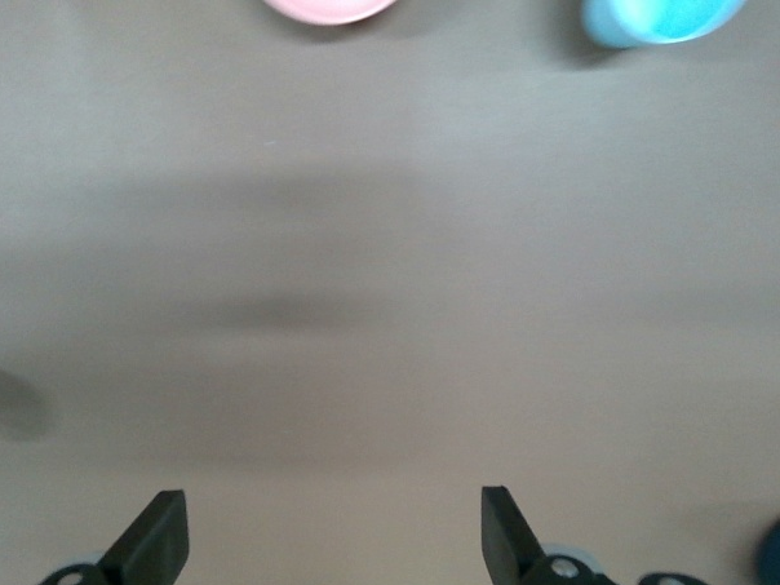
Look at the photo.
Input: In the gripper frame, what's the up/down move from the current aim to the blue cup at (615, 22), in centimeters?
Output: 23.1 centimetres up.
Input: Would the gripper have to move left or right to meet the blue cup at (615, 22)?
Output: Right.
